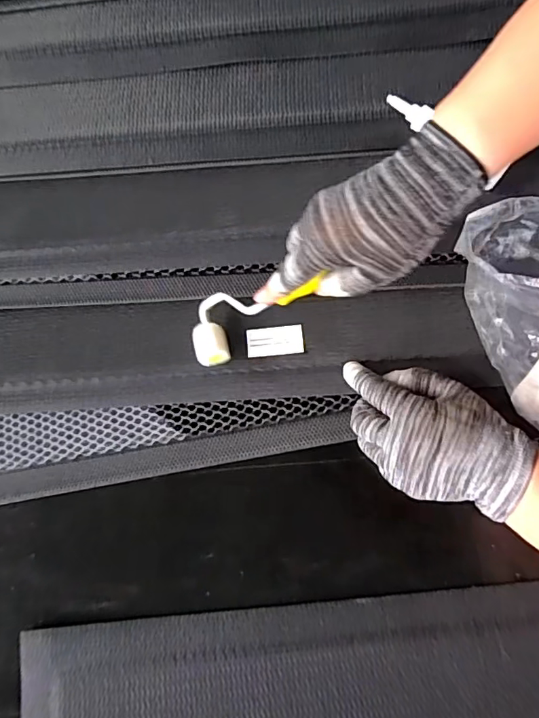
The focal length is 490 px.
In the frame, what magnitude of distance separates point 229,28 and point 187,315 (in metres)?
0.281

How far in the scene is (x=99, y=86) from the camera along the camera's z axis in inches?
18.63

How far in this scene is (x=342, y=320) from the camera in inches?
17.37

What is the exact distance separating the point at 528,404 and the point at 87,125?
18.86 inches

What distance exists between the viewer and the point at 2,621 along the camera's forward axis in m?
0.422

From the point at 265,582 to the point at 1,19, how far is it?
0.586m

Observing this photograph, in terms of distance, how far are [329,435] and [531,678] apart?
22.6cm

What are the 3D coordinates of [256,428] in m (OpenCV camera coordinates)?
(-0.012, 0.061, 0.438)

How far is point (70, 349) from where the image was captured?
1.500ft

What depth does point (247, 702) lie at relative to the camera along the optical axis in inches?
15.11

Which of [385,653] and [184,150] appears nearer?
[385,653]

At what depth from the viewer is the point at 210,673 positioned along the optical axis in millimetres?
393

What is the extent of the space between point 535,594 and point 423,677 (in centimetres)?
10.8

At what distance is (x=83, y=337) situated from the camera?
0.460 metres

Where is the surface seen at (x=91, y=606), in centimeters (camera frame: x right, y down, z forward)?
(-14.7, 20.5, 41.7)

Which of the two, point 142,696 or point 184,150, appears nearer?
point 142,696

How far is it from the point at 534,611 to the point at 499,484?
0.106 meters

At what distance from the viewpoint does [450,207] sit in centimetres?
29.9

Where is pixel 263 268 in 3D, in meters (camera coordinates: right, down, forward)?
(-0.005, -0.084, 0.451)

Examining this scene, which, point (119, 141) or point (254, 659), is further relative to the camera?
point (119, 141)

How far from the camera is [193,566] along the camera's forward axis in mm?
423
